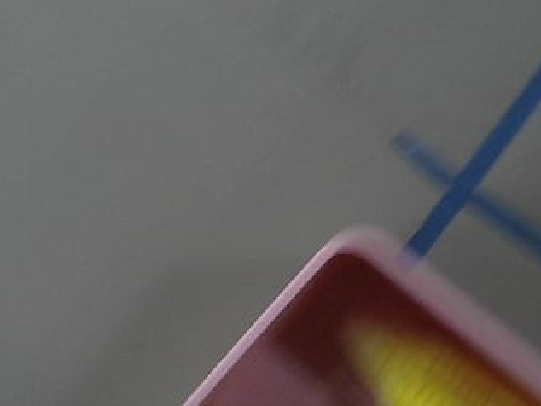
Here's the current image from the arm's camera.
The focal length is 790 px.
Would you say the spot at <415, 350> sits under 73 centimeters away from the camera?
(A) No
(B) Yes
(B)
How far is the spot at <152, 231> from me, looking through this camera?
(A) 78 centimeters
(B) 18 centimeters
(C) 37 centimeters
(C)
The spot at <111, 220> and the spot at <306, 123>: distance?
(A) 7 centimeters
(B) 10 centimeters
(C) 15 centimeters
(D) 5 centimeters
(B)
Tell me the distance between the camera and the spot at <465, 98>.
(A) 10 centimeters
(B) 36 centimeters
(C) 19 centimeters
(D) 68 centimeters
(B)
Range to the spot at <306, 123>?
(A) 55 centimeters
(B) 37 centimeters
(B)
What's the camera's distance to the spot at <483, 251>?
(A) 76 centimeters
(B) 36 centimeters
(B)
